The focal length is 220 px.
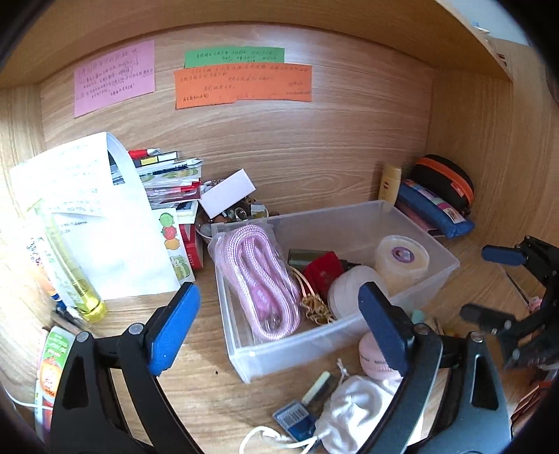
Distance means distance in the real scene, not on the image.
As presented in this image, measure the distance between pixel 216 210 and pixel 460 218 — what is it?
0.437 m

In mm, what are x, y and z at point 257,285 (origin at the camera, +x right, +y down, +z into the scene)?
(-21, 55, 194)

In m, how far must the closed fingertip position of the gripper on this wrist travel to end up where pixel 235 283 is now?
0.060

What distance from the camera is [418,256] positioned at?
21.0cm

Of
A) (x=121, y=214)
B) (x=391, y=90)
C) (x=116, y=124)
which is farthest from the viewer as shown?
(x=391, y=90)

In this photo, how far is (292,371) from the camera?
0.173m

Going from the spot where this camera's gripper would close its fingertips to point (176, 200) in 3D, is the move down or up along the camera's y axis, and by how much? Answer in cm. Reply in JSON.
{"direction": "up", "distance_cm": 6.4}

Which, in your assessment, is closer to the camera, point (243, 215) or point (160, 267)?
point (160, 267)

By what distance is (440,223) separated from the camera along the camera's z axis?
305mm

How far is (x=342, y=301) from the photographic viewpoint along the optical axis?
197 mm

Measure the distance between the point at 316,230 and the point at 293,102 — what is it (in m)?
0.203

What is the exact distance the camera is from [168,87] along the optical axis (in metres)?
0.230

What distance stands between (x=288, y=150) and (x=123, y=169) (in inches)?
10.14

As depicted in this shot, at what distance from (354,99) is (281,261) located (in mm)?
312

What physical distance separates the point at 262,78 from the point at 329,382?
38.0 centimetres

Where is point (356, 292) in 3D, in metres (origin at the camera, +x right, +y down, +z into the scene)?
(0.074, 0.064, 0.191)

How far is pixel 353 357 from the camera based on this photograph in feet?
0.600

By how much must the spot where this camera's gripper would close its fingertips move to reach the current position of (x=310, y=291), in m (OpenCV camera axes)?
(0.032, 0.033, 0.083)

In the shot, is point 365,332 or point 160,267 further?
point 160,267

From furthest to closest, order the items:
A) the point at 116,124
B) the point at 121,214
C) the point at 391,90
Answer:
the point at 391,90 → the point at 116,124 → the point at 121,214

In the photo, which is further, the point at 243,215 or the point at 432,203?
the point at 432,203

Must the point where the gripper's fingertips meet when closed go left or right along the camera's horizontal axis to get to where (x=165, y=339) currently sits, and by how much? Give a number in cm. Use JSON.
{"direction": "left", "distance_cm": 4.5}

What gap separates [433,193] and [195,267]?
45.4 cm

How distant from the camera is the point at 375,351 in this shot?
145mm

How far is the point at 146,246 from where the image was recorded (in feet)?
0.698

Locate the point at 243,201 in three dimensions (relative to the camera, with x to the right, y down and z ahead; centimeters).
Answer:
(-5.4, -3.6, 31.3)

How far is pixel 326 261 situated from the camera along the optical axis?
23.6 cm
